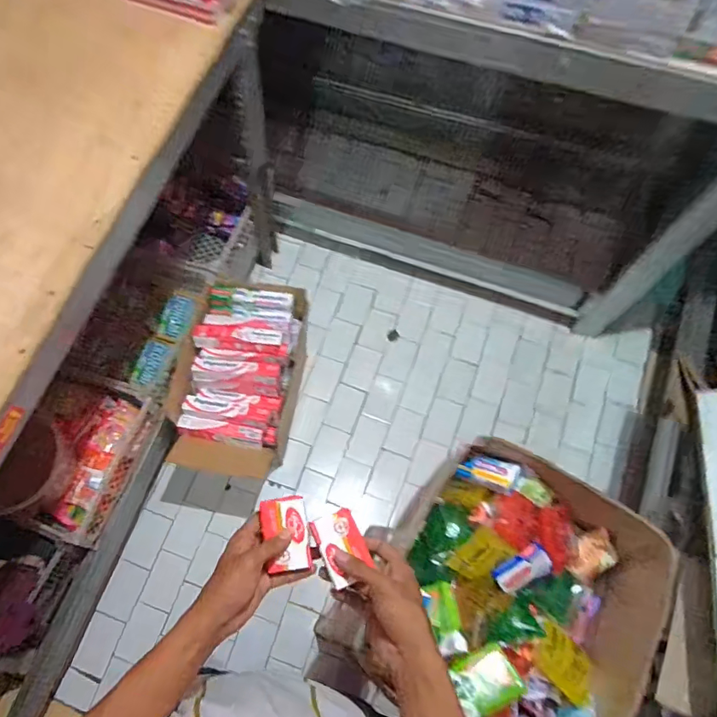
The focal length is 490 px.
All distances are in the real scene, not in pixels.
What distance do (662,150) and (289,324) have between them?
3.612 feet

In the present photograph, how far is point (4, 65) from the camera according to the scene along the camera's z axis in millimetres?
888

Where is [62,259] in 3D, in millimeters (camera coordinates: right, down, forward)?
(-471, -150, 754)

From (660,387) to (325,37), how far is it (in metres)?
1.429

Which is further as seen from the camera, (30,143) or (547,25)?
(547,25)

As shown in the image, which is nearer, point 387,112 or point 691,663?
point 691,663

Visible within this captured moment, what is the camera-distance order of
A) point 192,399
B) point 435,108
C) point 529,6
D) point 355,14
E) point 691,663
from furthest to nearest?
point 435,108
point 355,14
point 192,399
point 529,6
point 691,663

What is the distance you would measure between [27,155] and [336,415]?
3.224 ft

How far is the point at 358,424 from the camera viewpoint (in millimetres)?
1495

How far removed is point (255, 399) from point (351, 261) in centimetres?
68.0

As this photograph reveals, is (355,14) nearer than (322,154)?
Yes

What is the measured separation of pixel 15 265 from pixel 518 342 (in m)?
1.369

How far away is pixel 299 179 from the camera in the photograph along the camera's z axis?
1.825 metres

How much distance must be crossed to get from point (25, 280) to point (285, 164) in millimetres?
1228

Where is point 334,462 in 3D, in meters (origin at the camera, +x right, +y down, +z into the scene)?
(-0.081, 0.318, 1.418)

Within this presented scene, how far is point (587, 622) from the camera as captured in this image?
0.699 metres

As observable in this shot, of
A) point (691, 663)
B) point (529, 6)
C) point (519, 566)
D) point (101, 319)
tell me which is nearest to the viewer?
point (519, 566)

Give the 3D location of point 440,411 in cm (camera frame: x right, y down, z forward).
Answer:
(23.4, 17.9, 153.3)

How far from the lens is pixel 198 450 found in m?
1.368

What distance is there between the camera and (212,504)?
1346mm

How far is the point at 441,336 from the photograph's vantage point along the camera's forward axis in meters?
1.650

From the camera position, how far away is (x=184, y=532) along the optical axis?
51.16 inches

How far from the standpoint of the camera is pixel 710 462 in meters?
0.947
